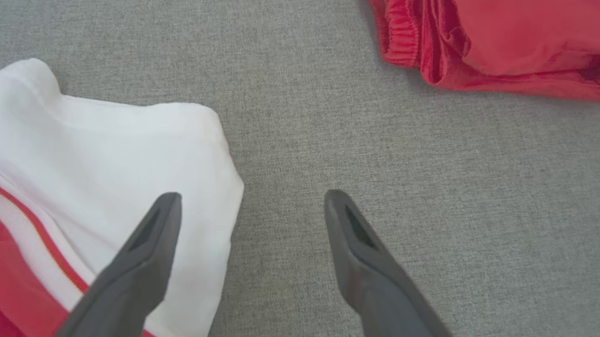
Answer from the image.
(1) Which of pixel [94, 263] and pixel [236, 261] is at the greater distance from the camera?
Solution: Pixel [236, 261].
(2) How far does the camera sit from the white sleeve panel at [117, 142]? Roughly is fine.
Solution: Approximately 6 inches.
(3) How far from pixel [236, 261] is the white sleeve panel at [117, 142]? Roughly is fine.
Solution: Approximately 3 inches.
